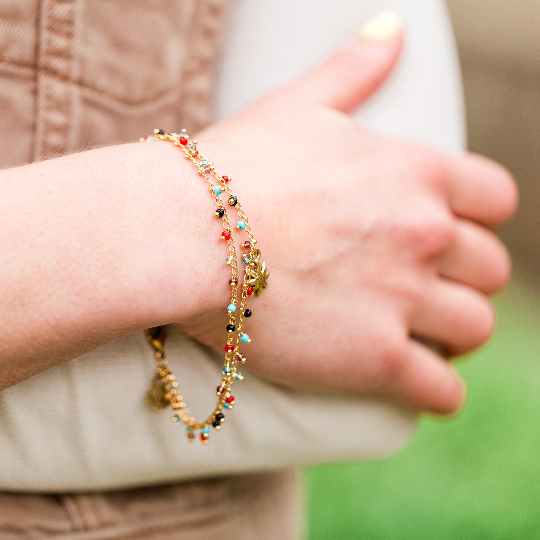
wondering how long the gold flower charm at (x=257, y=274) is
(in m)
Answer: 0.011 meters
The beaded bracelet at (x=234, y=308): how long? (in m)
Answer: 0.074 meters
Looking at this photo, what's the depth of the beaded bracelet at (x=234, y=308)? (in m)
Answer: 0.206 meters
